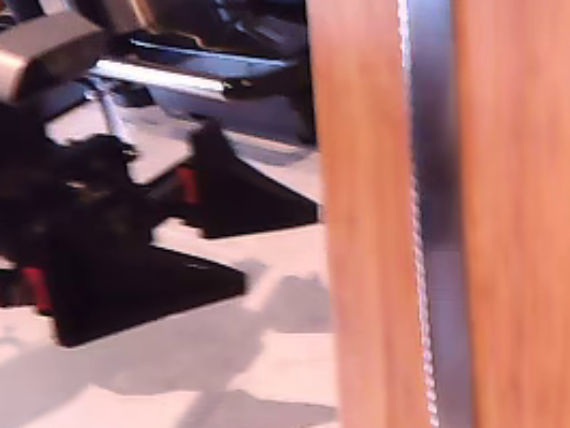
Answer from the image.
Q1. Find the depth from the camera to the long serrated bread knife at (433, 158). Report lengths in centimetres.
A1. 35.8

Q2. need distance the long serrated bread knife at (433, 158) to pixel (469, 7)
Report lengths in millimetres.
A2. 56

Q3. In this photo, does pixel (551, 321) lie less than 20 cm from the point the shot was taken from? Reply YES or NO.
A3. NO

